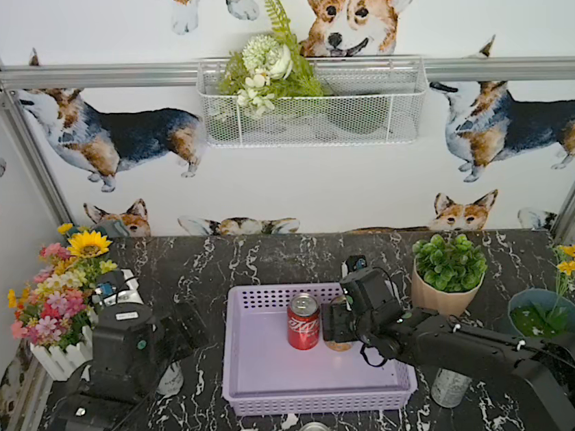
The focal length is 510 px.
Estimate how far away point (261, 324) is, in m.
1.082
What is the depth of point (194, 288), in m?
1.147
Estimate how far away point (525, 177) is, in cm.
116.0
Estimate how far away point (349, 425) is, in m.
0.934
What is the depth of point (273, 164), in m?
1.125
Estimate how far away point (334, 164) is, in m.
1.125
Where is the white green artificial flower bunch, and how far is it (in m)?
(253, 90), 0.811 m
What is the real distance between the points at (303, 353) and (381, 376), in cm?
15.9
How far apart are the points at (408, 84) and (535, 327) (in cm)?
51.8
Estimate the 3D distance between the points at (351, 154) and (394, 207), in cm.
18.9
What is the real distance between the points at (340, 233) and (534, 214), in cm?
47.6
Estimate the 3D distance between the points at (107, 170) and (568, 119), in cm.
98.6
